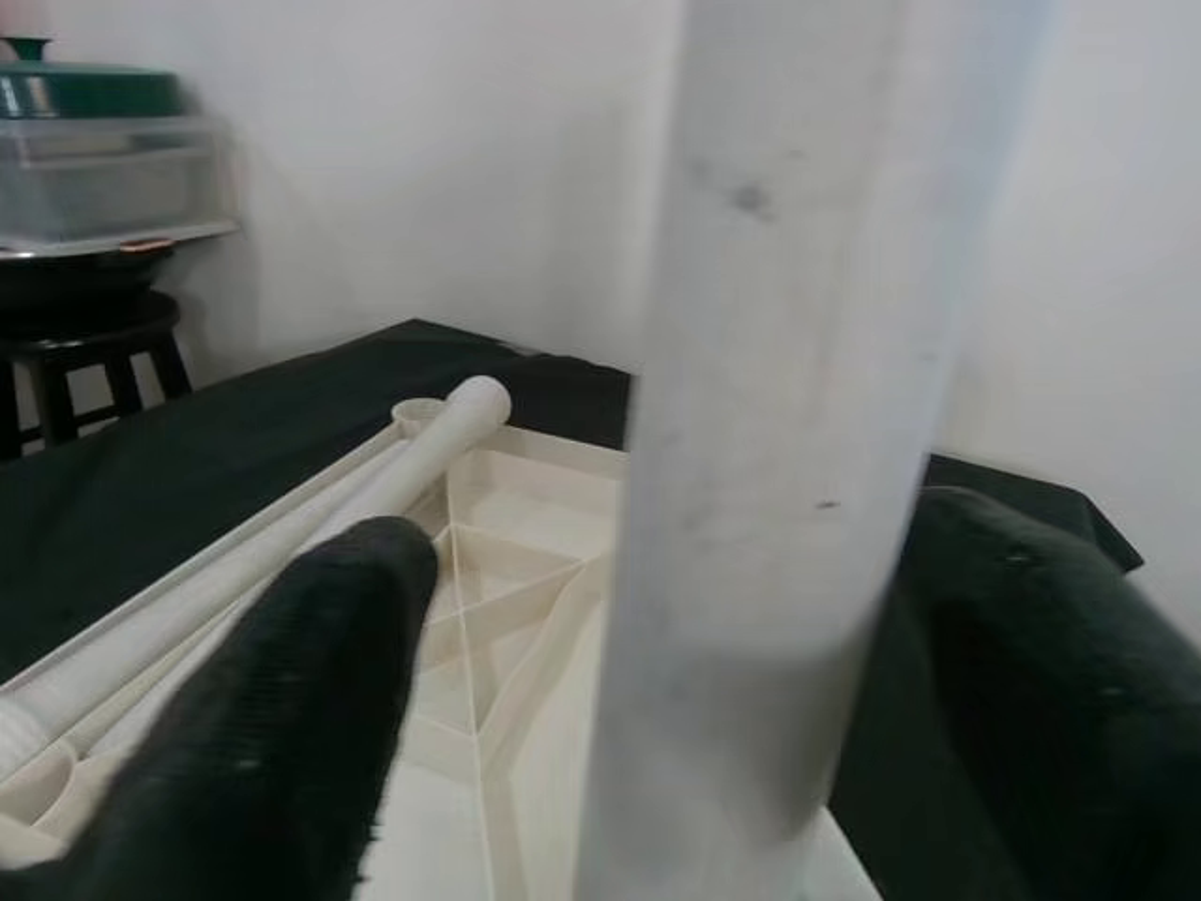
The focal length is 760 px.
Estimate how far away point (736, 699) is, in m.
0.080
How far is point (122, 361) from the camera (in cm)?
98.4
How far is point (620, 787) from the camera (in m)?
0.089
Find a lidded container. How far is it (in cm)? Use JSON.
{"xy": [92, 151], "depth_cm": 81.6}
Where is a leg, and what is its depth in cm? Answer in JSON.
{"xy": [789, 470], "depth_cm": 7.1}
